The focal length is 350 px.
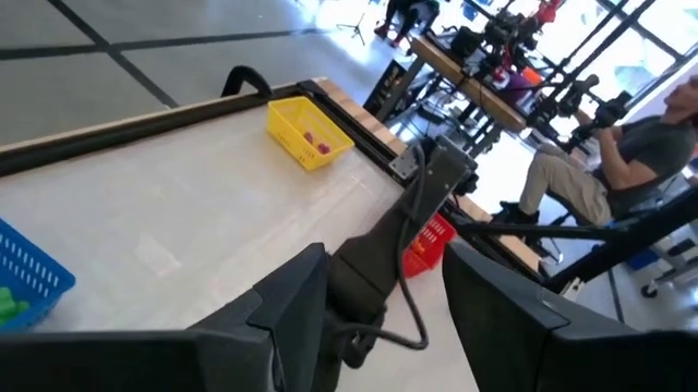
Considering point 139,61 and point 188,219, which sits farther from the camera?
point 139,61

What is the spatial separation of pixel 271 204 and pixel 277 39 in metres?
2.778

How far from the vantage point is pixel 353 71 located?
3357mm

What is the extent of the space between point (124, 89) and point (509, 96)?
6.451 feet

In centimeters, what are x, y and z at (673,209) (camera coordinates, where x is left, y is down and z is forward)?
(-52.4, 1.8, 57.1)

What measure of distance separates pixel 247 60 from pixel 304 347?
8.789 feet

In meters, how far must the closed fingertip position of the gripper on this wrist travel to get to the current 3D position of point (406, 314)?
0.500

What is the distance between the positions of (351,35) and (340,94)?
3.432 m

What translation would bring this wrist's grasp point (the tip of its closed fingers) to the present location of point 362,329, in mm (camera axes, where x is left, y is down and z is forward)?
(1, 99, 208)

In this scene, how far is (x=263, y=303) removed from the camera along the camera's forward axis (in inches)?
2.70

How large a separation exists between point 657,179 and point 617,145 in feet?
0.819

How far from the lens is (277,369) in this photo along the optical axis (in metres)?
0.062

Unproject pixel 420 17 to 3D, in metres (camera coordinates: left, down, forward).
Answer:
(-0.719, -1.920, 3.721)

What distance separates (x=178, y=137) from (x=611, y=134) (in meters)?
2.132

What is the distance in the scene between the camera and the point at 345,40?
12.585ft

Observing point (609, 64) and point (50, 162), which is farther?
point (609, 64)

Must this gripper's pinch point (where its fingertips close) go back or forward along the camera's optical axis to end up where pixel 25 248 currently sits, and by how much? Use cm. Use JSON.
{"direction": "forward", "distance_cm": 20.1}

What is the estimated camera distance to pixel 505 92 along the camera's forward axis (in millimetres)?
1918

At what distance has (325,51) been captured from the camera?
332.0cm

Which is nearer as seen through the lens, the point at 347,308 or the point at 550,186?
the point at 347,308

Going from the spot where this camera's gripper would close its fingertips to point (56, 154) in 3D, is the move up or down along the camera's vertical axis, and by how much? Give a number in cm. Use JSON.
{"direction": "up", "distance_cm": 7.4}

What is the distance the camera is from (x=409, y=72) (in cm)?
205.6

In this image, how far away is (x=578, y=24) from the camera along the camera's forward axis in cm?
323.1

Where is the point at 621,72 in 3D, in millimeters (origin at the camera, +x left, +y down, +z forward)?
(-2541, -1199, 3305)

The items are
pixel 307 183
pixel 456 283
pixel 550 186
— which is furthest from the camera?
pixel 550 186

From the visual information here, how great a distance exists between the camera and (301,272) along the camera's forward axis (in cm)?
8.4

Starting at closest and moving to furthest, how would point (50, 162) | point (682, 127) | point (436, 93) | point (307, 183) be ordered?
point (50, 162) < point (307, 183) < point (682, 127) < point (436, 93)
